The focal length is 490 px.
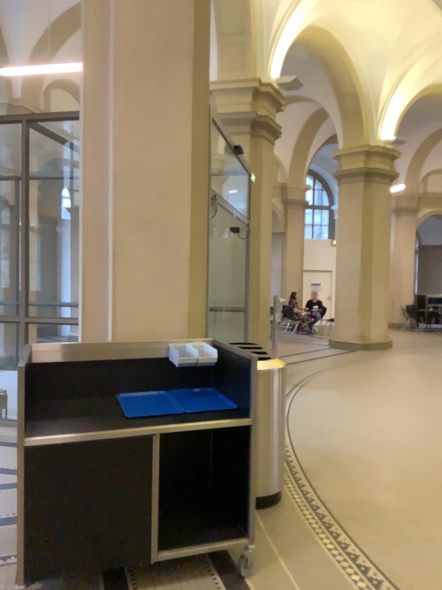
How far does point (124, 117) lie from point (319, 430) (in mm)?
3531

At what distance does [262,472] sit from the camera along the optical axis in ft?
11.1

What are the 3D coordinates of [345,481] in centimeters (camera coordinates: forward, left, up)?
(383, -97, -148)

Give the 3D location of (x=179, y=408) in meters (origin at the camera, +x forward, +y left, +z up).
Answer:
(2.79, 0.24, -0.66)

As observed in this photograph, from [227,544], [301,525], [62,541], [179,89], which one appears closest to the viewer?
[62,541]

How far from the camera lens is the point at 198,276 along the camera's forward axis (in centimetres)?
361

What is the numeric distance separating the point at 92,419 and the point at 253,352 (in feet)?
4.50

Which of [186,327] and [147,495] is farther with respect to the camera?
[186,327]

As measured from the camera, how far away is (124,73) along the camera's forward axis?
317 centimetres

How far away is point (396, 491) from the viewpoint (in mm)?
3674

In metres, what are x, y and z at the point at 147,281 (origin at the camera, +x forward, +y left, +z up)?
(3.25, 0.50, 0.08)

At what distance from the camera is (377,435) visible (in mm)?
4840

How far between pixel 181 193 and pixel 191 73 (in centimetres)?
89

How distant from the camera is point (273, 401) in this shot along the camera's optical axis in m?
3.37

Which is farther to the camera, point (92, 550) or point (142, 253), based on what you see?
point (142, 253)

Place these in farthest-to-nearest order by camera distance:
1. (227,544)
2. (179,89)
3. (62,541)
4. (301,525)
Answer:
(179,89) > (301,525) > (227,544) > (62,541)

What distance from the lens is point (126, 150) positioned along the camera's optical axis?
10.5ft

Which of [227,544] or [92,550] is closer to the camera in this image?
[92,550]

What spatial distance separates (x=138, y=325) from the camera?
128 inches

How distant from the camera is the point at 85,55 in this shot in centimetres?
331

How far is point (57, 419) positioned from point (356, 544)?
6.30 ft

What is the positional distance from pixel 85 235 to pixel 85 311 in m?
0.53

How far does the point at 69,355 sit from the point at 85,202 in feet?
3.56
